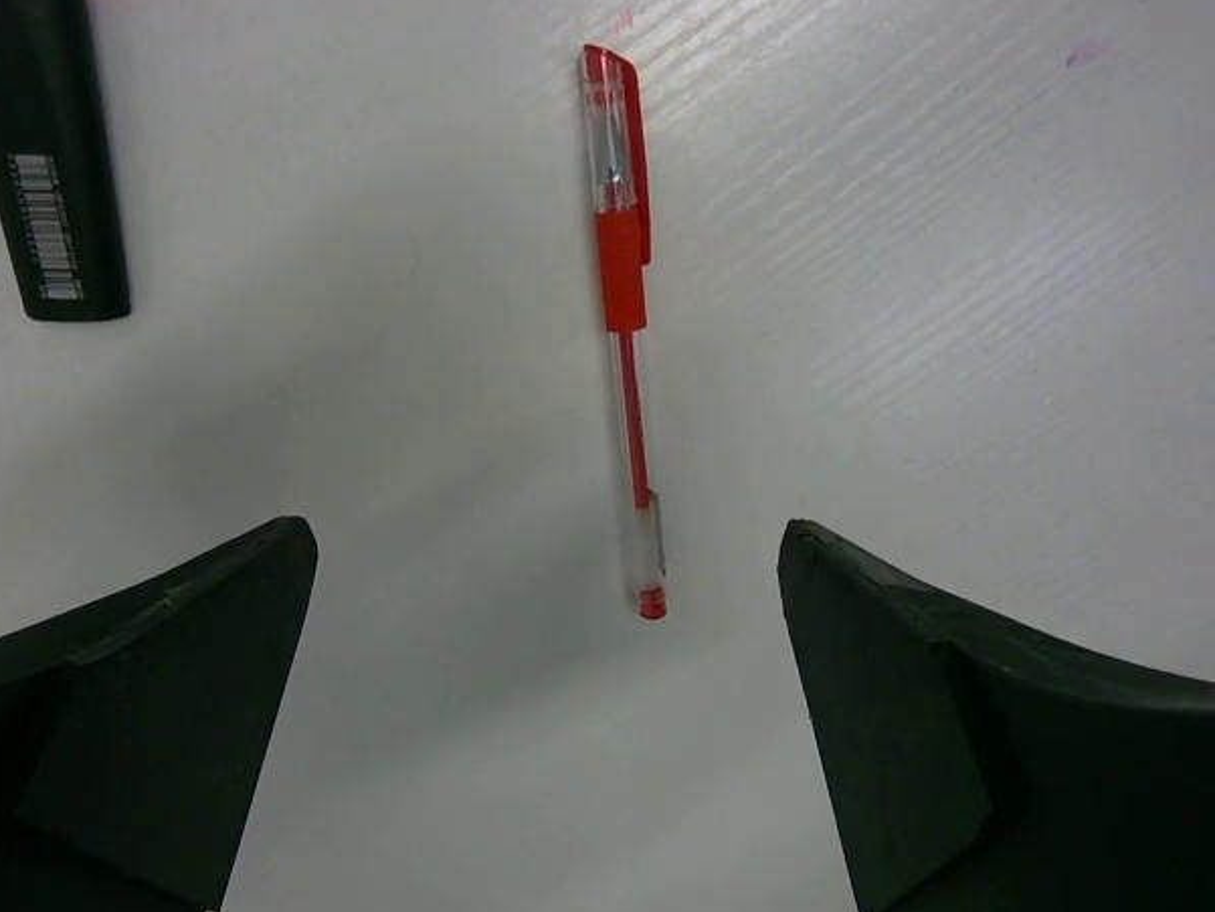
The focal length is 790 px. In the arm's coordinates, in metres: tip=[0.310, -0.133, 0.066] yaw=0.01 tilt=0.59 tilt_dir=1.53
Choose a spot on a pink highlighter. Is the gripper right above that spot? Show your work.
Pink highlighter: pixel (17, 3)
Going straight down, the gripper lands at: (544, 437)
Gap right in the image ≈ -0.106 m
Gap up in the image ≈ 0.101 m
Image right, in the arm's axes = (cos(yaw), sin(yaw)) = (cos(0.01), sin(0.01)) = (1.000, 0.010)
Image up, in the arm's axes = (-sin(yaw), cos(yaw)) = (-0.010, 1.000)
Move = gap right · image right + gap up · image up = -0.106 · (1.000, 0.010) + 0.101 · (-0.010, 1.000) = (-0.107, 0.100) m
Target = tip + move = (0.310, -0.133) + (-0.107, 0.100) = (0.203, -0.033) m
Length of the move = √((-0.107)² + 0.100²) = 0.146 m
Lined up (within 0.02 m)? 0.146 ≥ 0.02, so no
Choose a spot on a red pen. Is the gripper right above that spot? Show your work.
Red pen: pixel (611, 81)
Going straight down, the gripper lands at: (544, 437)
Gap right in the image ≈ 0.017 m
Gap up in the image ≈ 0.086 m
Image right, in the arm's axes = (cos(yaw), sin(yaw)) = (cos(0.01), sin(0.01)) = (1.000, 0.010)
Image up, in the arm's axes = (-sin(yaw), cos(yaw)) = (-0.010, 1.000)
Move = gap right · image right + gap up · image up = 0.017 · (1.000, 0.010) + 0.086 · (-0.010, 1.000) = (0.016, 0.086) m
Target = tip + move = (0.310, -0.133) + (0.016, 0.086) = (0.326, -0.047) m
Length of the move = √(0.016² + 0.086²) = 0.087 m
Lined up (within 0.02 m)? 0.087 ≥ 0.02, so no
